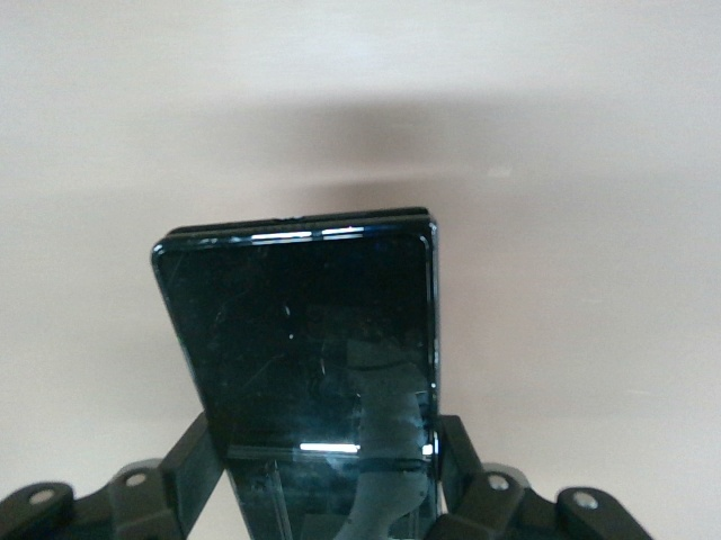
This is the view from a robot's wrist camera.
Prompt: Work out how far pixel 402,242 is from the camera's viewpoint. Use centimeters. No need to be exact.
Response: 10 cm

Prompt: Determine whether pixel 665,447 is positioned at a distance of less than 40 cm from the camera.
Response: yes

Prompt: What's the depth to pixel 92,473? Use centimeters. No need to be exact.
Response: 33 cm

